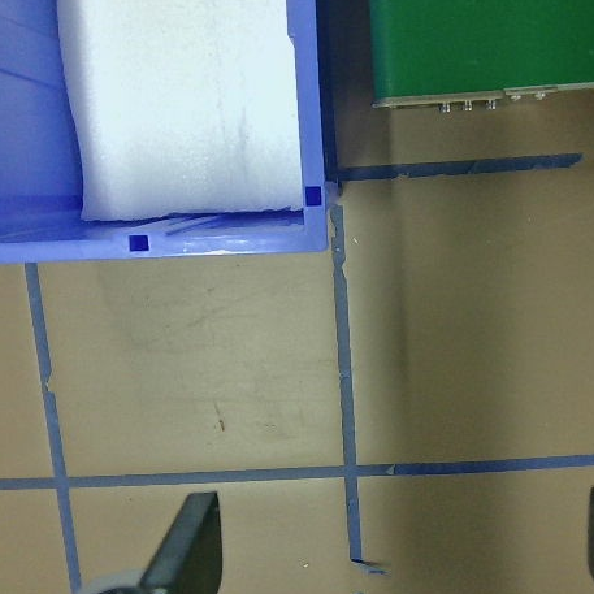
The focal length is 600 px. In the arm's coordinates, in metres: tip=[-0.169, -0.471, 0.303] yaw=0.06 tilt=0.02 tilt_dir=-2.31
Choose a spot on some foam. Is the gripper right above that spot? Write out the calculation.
Foam: pixel (181, 60)
Going straight down, the gripper lands at: (377, 311)
Error right in the image: about -0.130 m
Error up in the image: about 0.183 m
Image right, in the arm's axes = (cos(yaw), sin(yaw)) = (cos(0.06), sin(0.06)) = (0.998, 0.060)
Image up, in the arm's axes = (-sin(yaw), cos(yaw)) = (-0.060, 0.998)
Move = error right * image right + error up * image up = -0.130 * (0.998, 0.060) + 0.183 * (-0.060, 0.998) = (-0.141, 0.175) m
Goal = tip + move = (-0.169, -0.471) + (-0.141, 0.175) = (-0.310, -0.296) m
Length of the move = sqrt((-0.141)^2 + 0.175^2) = 0.225 m
Lined up (within 0.02 m)? 0.225 >= 0.02, so no
